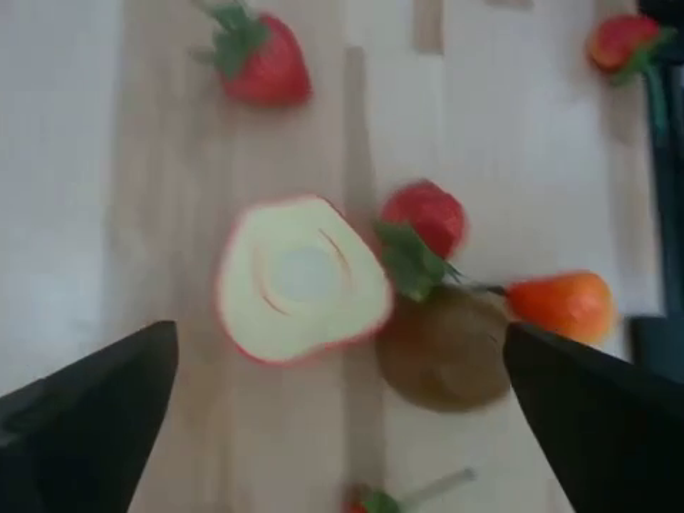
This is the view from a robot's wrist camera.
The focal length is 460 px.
Input: Working right-to-left across the frame, which of the orange-red fruit at (563, 301) and the halved apple at (302, 287) gets handled last, the halved apple at (302, 287) or the orange-red fruit at (563, 301)?
Output: the halved apple
Input: If the box drawn around the halved apple at (302, 287) is expanded until it covers the orange-red fruit at (563, 301) too, which vertical edge of the box stays where it was, the right or left one?
Output: left
